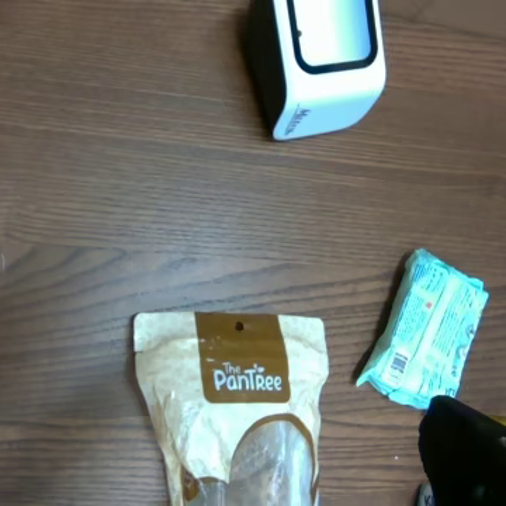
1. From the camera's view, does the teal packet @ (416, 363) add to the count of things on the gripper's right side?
yes
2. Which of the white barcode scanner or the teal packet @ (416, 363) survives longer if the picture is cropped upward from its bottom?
the white barcode scanner
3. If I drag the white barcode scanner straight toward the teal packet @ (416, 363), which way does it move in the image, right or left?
right
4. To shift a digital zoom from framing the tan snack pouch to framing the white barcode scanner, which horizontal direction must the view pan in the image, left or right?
right
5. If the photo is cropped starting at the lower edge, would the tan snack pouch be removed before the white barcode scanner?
yes
